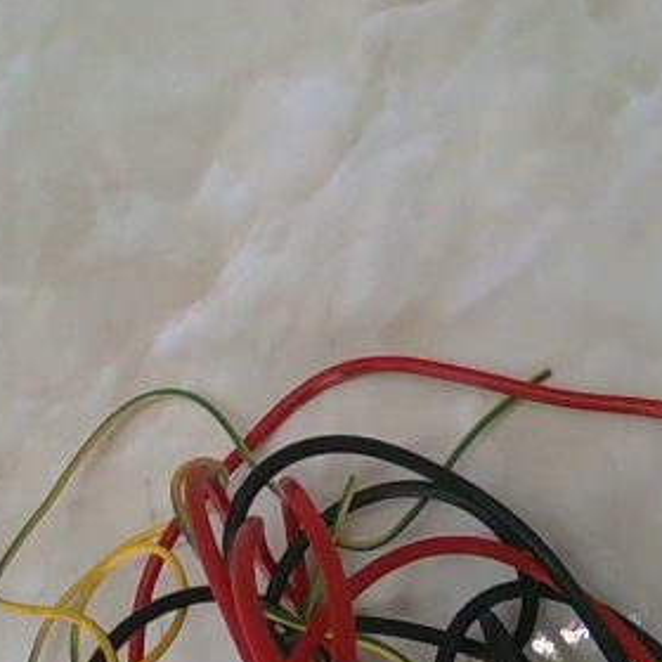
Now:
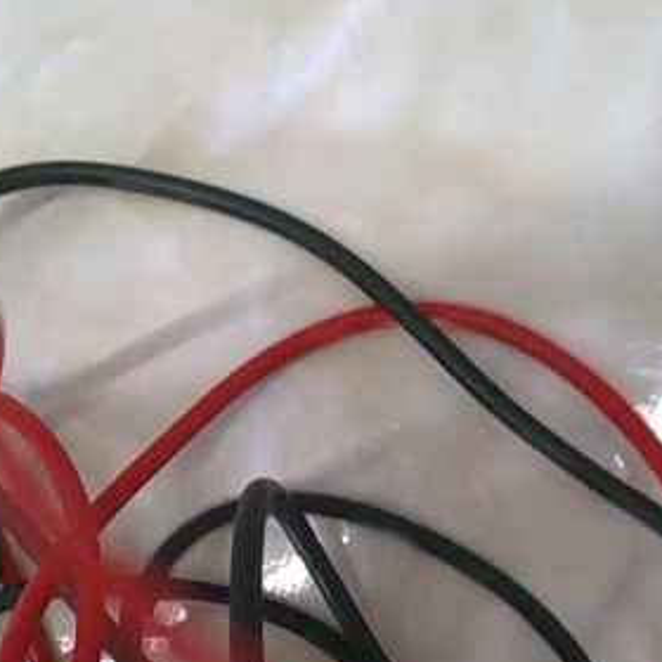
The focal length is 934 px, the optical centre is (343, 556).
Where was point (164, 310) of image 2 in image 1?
[404, 419]
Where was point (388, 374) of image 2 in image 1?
[558, 467]
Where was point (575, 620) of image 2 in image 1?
out of view
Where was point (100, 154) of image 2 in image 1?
[368, 316]
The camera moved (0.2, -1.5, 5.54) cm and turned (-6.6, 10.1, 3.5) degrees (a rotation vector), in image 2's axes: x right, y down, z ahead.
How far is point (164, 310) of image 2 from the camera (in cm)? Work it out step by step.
In image 1: (404, 419)
Lens distortion: small
Corrected for the turn = (404, 419) rotated by (6.6, -10.1, -3.5) degrees = (226, 307)
Parallax in x = 226 − 164 = 62 px
Pixels from centre = 226 − 343 = -117 px
Depth = (focal length × move right − pixels from centre × move ahead) / parallax = (934 × 0.2 − (-117) × 5.54) / 62 = (186.8 − (-648.18)) / 62 = 834.98 / 62 = 13.5 cm
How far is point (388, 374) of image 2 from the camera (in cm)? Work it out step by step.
In image 1: (558, 467)
Lens distortion: small
Corrected for the turn = (558, 467) rotated by (6.6, -10.1, -3.5) degrees = (383, 352)
Parallax in y = 352 − 374 = -22 px
Pixels from centre = 352 − 556 = -204 px
Depth = (focal length × move down − pixels from centre × move ahead) / parallax = (934 × (-1.5) − (-204) × 5.54) / (-22) = (-1401 − (-1130.16)) / (-22) = -270.84 / (-22) = 12.3 cm
